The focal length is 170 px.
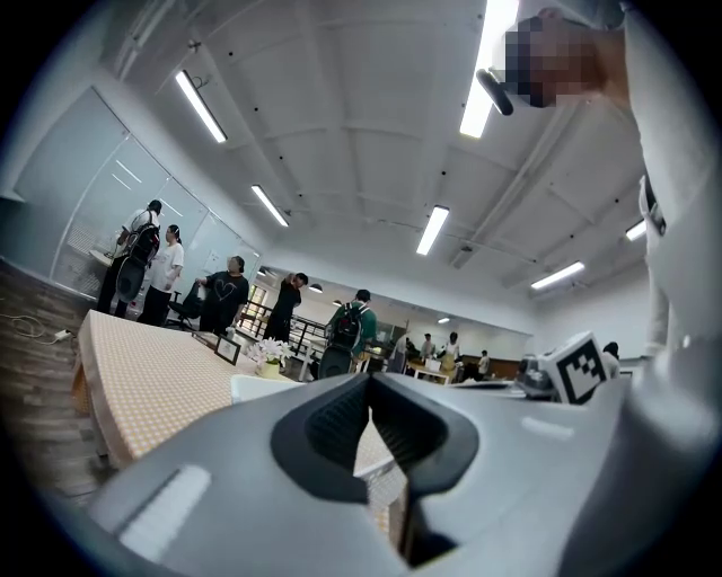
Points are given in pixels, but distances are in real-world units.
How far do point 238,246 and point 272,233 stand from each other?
127.7cm

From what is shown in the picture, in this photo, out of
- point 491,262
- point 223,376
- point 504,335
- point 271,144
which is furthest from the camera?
point 504,335

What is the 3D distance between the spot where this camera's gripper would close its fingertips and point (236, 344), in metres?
0.925

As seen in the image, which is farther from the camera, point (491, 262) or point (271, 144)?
point (491, 262)

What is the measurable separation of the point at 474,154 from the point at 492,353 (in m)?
5.884

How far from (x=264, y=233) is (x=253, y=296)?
8.746 ft

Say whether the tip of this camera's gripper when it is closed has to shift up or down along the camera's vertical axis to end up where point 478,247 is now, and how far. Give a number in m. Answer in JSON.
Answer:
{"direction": "up", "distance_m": 0.915}

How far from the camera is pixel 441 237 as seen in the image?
3.614m

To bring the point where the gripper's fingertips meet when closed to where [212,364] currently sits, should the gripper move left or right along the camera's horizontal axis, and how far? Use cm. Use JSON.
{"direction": "left", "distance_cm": 70.4}

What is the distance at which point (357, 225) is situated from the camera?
435.7 cm

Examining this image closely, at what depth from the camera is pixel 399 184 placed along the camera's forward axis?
2.806 meters

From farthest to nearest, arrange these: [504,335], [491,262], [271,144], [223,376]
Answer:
[504,335] > [491,262] > [271,144] > [223,376]

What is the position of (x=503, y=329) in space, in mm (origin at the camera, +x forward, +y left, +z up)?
(3704, -3717, -1099)

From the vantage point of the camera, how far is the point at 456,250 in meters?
3.831

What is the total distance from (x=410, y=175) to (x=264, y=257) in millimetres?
4351

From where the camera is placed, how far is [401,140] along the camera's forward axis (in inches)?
78.51

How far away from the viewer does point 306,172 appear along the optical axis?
3.020 meters

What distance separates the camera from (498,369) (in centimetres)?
456.2

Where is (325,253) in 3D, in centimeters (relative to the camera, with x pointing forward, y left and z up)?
(448.9, 103.1, 96.2)

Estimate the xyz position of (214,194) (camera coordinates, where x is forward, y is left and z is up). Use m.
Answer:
(2.569, 3.058, 1.942)

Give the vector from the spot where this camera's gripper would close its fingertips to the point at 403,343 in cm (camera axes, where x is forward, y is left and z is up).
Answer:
(328.2, -81.8, -108.9)

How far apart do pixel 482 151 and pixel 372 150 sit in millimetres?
1624

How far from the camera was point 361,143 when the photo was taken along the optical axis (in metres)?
2.210

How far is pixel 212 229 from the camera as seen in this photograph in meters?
2.780

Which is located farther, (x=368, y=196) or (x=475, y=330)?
(x=475, y=330)

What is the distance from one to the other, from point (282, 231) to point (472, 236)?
5.101 m

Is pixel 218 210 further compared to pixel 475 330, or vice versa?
pixel 475 330
